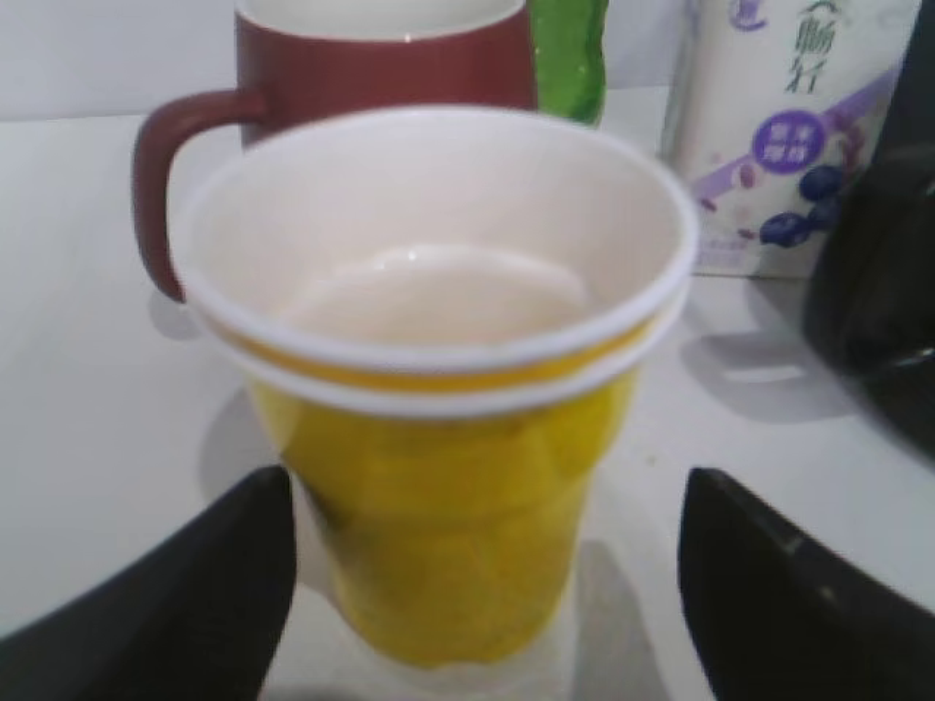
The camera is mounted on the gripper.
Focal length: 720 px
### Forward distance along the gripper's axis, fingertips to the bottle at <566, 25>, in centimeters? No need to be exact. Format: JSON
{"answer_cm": 18}

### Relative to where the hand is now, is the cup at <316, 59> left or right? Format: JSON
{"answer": "left"}

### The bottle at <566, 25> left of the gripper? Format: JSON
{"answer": false}

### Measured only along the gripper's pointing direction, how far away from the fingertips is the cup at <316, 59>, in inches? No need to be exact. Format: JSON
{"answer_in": 3}

